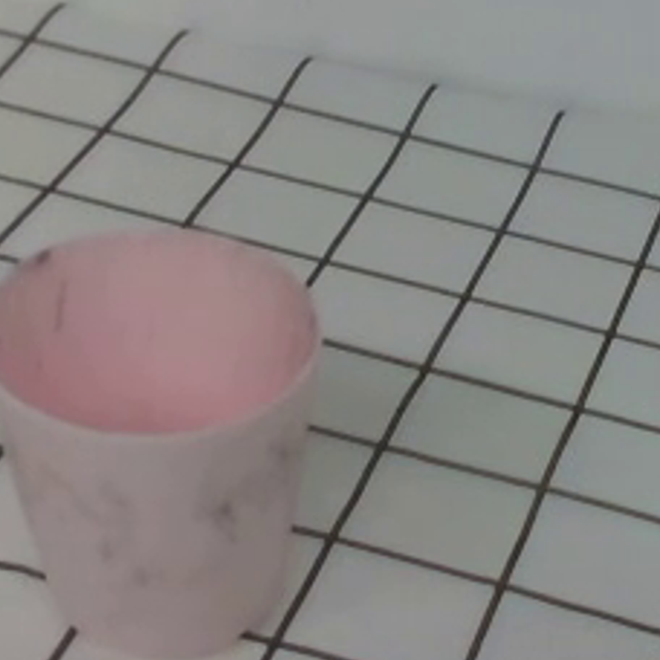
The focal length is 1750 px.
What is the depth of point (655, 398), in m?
0.52
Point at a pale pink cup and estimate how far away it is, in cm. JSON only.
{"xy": [149, 360], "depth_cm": 42.7}
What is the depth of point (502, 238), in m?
0.57
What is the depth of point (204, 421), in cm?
43.4
